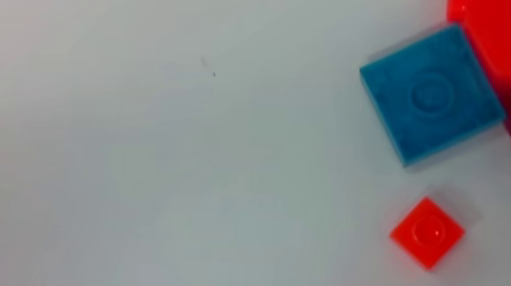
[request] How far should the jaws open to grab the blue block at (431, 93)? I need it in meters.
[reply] 0.032
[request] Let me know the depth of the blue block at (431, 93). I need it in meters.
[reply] 0.207
